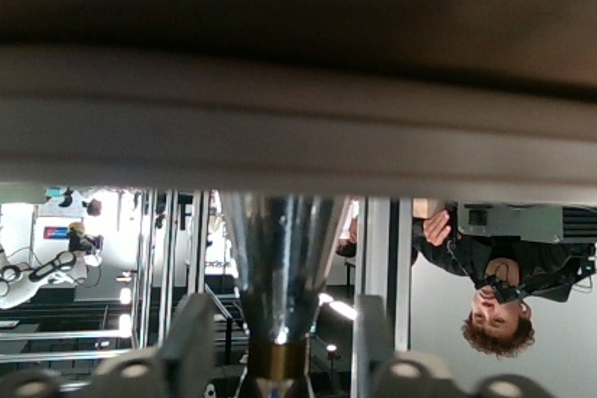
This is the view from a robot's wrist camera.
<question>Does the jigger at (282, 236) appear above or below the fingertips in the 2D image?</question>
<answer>Above.</answer>
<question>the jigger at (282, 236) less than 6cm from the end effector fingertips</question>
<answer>No.</answer>
